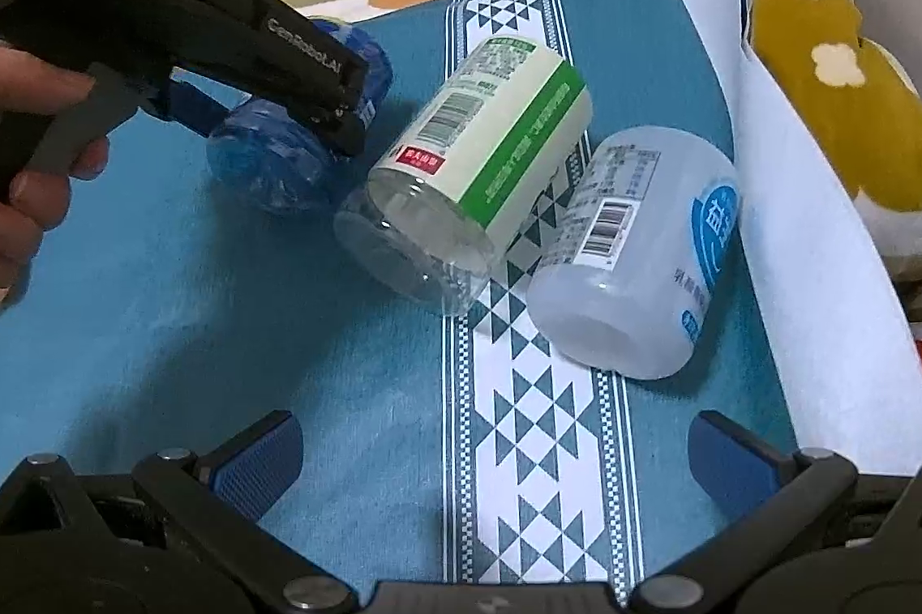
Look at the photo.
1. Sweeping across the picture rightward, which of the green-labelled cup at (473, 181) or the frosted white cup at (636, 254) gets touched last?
the frosted white cup
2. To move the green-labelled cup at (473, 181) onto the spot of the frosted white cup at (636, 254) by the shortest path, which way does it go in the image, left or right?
right
